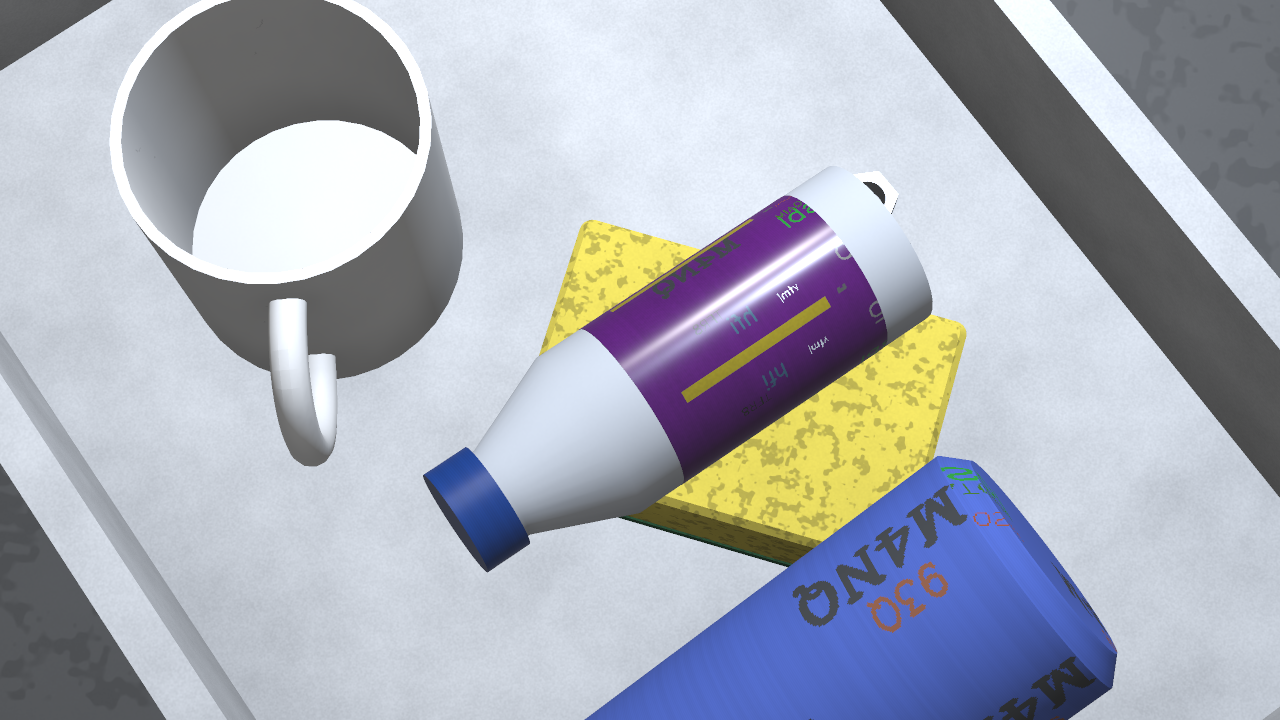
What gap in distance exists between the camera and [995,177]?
0.673m

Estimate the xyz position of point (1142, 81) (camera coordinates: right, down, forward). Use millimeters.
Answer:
(153, -85, 684)

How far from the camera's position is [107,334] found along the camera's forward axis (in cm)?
66.2

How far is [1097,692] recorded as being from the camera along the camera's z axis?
0.548 metres

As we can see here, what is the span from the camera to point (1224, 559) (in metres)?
0.641

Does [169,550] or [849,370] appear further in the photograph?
[169,550]

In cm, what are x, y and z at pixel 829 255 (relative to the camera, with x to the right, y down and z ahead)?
(4.8, -2.7, 57.3)

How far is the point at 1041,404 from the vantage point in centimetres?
65.4

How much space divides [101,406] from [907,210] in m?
0.245

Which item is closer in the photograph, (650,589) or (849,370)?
(849,370)

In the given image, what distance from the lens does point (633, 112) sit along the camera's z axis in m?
0.679

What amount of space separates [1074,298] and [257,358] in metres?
0.240

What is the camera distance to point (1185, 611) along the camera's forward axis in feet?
2.091

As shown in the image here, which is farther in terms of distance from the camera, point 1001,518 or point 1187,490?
point 1187,490

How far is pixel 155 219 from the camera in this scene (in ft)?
1.991

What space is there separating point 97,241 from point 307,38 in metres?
0.104

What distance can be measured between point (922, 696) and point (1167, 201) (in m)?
0.154
